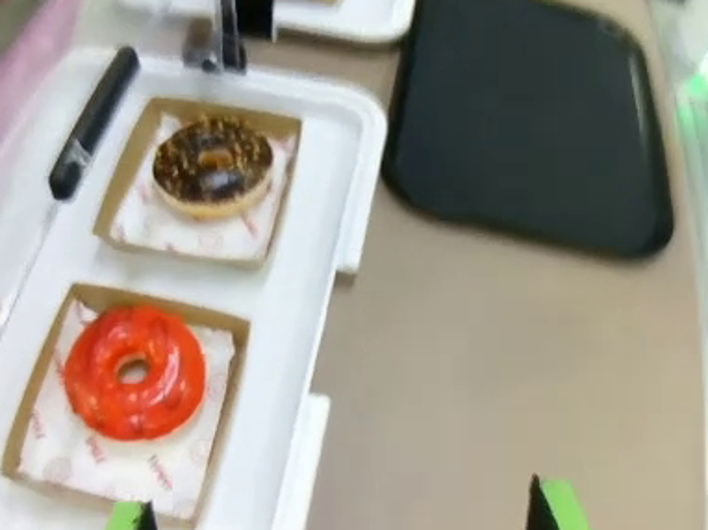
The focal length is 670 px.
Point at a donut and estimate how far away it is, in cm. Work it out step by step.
Location: (145, 341)
Edges: (62, 373), (204, 373)
Size in the image = 204 - 62 = 142 px
True size ~ 9.2 cm
Distance from the camera = focal length * true size / size in the image = 670 * 9.2 / 142 = 43.4 cm
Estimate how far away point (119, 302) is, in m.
0.45
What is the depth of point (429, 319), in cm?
48.0
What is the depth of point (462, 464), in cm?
43.0
